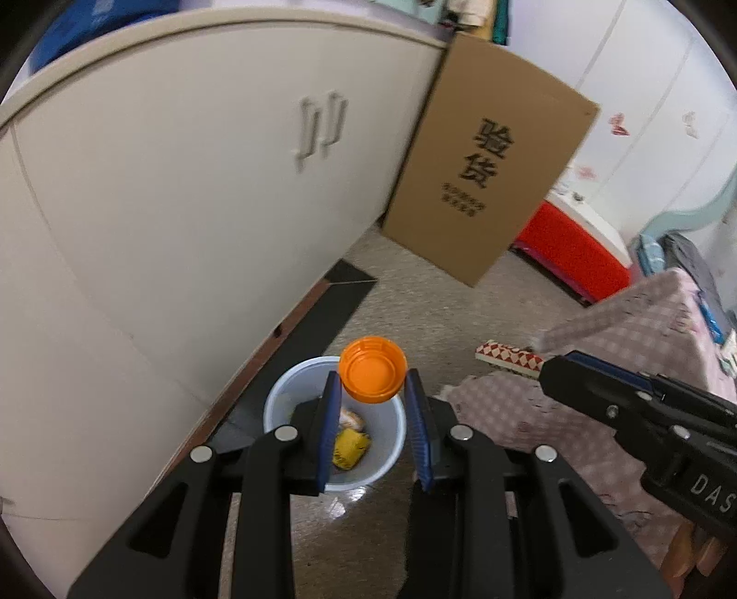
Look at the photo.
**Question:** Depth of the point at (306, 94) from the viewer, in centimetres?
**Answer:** The depth is 29.5 cm.

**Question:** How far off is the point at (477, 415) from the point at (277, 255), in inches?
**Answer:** ~18.5 in

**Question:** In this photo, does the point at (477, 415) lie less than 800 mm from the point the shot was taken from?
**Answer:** Yes.

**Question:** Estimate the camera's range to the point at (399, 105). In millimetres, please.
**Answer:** The camera is 563 mm from the point at (399, 105).

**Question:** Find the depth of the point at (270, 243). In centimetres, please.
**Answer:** 46.9 cm, roughly.

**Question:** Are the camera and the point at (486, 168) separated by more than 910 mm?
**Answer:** No.

